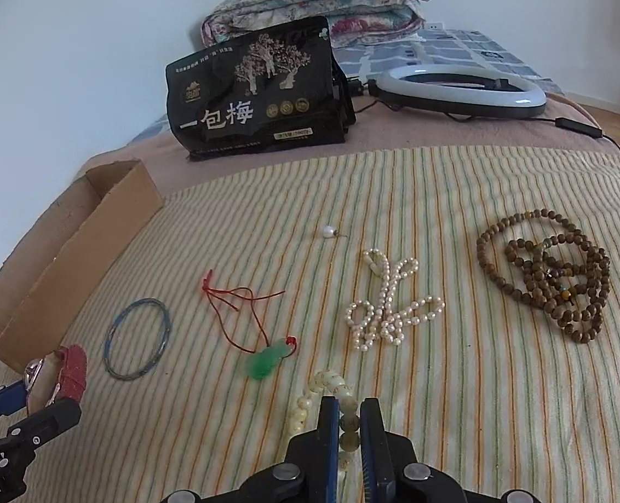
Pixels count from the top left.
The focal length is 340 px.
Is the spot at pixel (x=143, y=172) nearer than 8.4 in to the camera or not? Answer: No.
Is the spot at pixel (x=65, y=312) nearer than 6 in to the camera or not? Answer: No.
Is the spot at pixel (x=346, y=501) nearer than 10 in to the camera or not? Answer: Yes.
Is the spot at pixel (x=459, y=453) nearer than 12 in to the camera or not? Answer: Yes.
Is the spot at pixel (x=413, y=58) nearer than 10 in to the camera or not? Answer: No.
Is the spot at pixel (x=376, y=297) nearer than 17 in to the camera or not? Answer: Yes.
